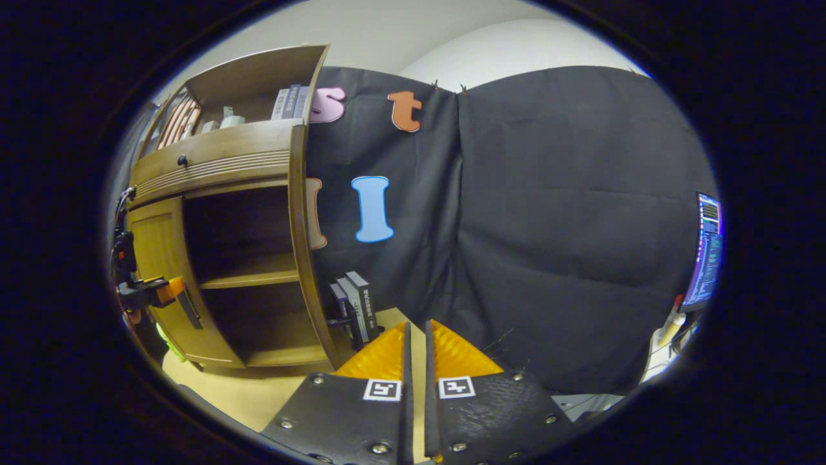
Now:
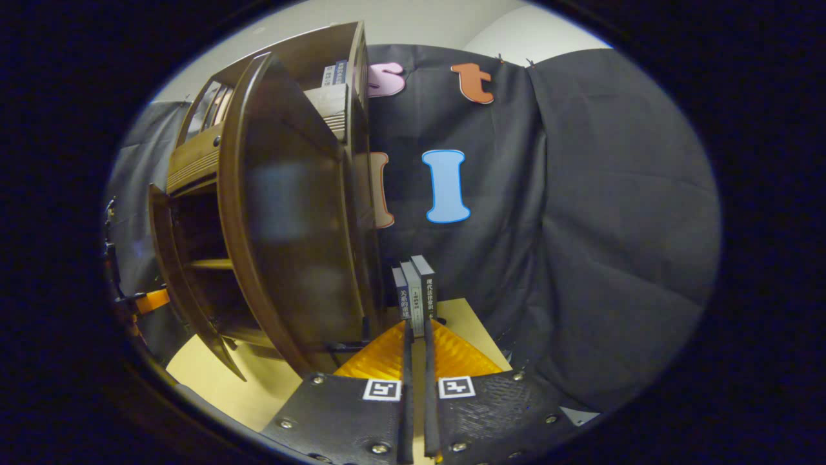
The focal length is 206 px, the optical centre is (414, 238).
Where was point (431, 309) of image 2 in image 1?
[371, 316]
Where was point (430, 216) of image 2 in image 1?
[358, 236]
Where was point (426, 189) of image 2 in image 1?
[355, 212]
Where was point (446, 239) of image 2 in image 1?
[373, 256]
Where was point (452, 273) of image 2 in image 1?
[381, 286]
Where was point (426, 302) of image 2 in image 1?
[365, 310]
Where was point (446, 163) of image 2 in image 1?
[373, 188]
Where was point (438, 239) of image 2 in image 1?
[366, 256]
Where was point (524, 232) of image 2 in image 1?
[442, 246]
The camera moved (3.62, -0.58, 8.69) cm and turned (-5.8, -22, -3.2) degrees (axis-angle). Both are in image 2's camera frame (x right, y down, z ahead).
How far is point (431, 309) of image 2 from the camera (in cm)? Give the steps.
In image 1: (371, 316)
Lens distortion: too large to triangulate
Estimated depth: about 50.5 cm
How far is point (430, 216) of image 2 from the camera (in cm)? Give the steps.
In image 1: (358, 236)
Lens distortion: small
Corrected for the turn = (358, 236) rotated by (5.8, 22, 3.2) degrees = (439, 214)
Parallax in x = 439 - 430 = 9 px, too small to triangulate
Estimated depth: about 69.3 cm
